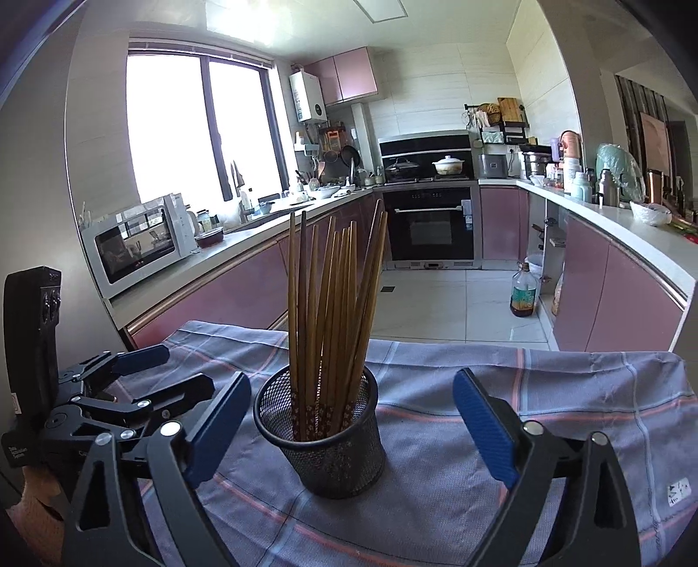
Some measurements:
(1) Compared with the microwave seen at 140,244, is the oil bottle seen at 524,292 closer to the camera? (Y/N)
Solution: N
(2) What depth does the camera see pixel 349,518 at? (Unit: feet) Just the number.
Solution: 0.5
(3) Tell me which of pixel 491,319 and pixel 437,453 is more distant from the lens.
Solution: pixel 491,319
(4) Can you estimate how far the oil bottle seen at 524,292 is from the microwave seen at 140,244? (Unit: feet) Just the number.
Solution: 6.3
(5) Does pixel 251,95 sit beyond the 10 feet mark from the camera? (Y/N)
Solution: N
